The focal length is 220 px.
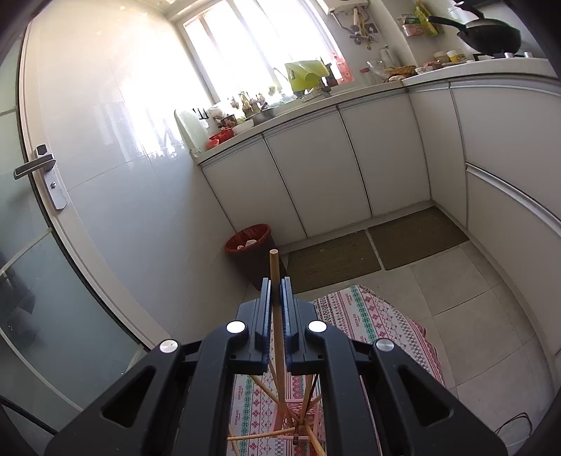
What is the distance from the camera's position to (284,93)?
141.5 cm

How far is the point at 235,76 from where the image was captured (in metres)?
1.417

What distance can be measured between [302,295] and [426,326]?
0.601 m

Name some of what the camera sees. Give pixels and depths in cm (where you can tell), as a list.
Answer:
- handle (34, 166)
- round table (371, 315): 47.3 cm
- red-rimmed bin (250, 241)
- pink holder (298, 417)
- white cabinets (350, 168): 104.9 cm

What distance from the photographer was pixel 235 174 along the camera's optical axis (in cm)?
114.8

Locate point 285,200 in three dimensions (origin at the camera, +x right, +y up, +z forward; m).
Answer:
(0.048, 0.171, 1.191)

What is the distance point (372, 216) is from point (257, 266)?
0.710m

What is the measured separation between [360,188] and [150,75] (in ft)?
4.503

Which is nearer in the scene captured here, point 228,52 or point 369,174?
point 369,174

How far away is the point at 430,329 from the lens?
1.831ft

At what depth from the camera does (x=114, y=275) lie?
420 millimetres

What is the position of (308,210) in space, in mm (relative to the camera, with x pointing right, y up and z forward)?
(178, 119, 1203)

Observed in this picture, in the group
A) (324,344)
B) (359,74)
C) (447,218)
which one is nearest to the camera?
(324,344)

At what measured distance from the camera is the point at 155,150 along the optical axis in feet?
2.693

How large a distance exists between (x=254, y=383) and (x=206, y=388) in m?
0.505

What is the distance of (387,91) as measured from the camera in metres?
0.807

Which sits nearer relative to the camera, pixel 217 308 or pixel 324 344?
pixel 324 344

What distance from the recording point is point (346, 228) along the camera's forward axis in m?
1.243
